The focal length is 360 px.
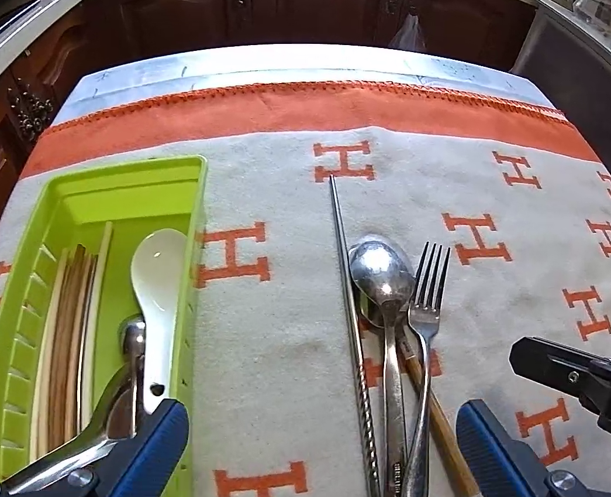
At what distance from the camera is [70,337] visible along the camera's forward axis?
0.577ft

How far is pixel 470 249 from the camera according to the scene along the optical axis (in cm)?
23.7

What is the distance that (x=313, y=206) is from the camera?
0.814ft

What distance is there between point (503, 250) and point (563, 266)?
0.062m

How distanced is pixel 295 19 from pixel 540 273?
802mm

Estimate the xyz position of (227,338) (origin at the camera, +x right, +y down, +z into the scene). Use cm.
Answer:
(-4.3, 4.9, 19.1)

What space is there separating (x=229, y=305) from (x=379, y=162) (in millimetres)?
163

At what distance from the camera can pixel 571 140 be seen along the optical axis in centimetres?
36.0

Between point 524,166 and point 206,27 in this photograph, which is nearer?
point 524,166

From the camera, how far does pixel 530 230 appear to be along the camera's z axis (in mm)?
255

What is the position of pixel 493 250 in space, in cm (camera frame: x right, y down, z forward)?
(13.8, -0.3, 23.9)

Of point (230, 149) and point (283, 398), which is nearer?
point (283, 398)

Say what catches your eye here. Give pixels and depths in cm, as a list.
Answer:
- steel fork (428, 285): 21.5 cm
- wooden stick (440, 420): 16.5 cm
- white ceramic soup spoon (158, 285): 19.2 cm
- large steel spoon (382, 273): 21.0 cm
- steel ladle-type spoon (86, 446): 13.5 cm
- steel chopstick (349, 314): 20.0 cm

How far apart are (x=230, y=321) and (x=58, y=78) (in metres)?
0.636

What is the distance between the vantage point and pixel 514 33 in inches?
29.91

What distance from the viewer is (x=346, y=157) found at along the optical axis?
0.917 feet

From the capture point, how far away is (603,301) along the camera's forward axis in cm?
22.2

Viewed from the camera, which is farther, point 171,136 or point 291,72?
point 291,72
